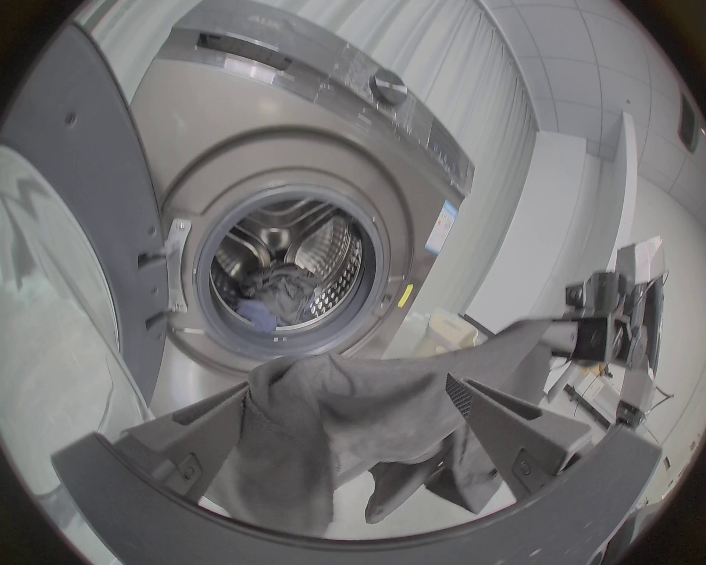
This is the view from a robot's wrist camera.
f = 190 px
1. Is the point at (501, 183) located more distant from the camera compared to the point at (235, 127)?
Yes.
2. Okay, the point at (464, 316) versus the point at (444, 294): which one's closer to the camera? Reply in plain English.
The point at (444, 294) is nearer.
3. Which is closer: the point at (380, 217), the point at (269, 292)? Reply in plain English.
Going with the point at (380, 217).
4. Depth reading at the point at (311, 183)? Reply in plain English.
About 0.237 meters from the camera.
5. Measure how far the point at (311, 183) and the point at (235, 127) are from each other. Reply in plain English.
Best guess: 0.118 meters.
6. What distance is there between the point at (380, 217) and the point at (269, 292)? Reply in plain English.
Somewhere around 0.304 meters.
